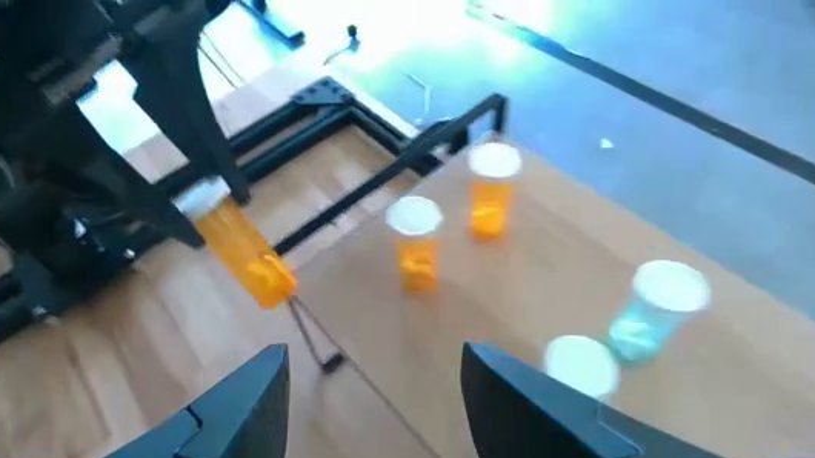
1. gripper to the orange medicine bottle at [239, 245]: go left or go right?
Left!
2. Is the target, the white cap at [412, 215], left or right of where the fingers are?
From what I can see, right.
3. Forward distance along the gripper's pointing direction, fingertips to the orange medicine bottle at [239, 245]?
About 4.8 inches, forward only.
